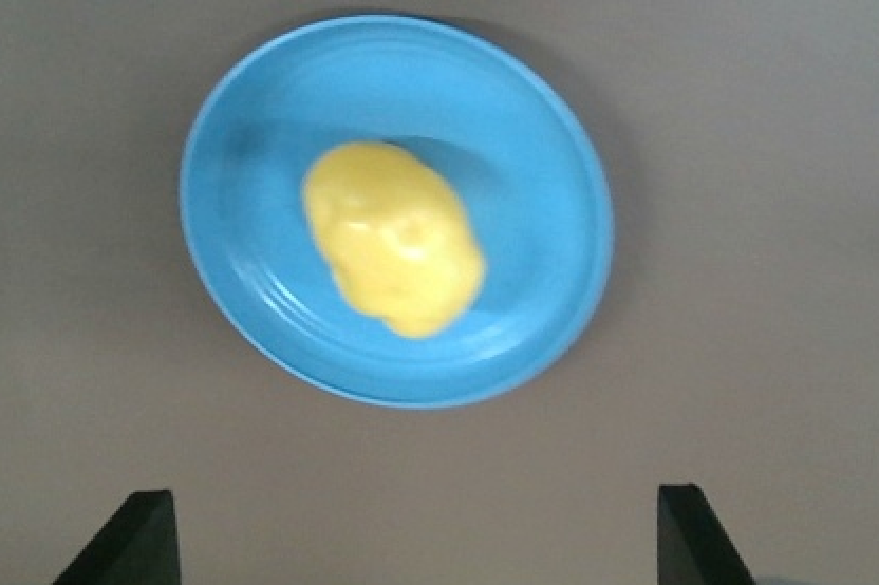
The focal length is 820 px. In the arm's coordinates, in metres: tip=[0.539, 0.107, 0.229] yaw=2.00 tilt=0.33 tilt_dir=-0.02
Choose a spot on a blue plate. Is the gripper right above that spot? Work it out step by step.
Blue plate: pixel (417, 85)
Where the gripper would land: (515, 142)
Gap right in the picture: about -0.044 m
Gap up in the picture: about 0.024 m
Picture right, in the arm's axes = (cos(yaw), sin(yaw)) = (cos(2.00), sin(2.00)) = (-0.416, 0.909)
Picture up, in the arm's axes = (-sin(yaw), cos(yaw)) = (-0.909, -0.416)
Move = gap right * picture right + gap up * picture up = -0.044 * (-0.416, 0.909) + 0.024 * (-0.909, -0.416) = (-0.004, -0.050) m
Goal = tip + move = (0.539, 0.107) + (-0.004, -0.050) = (0.535, 0.057) m
Length of the move = sqrt((-0.004)^2 + (-0.050)^2) = 0.050 m
Lined up (within 0.02 m)? 0.050 >= 0.02, so no
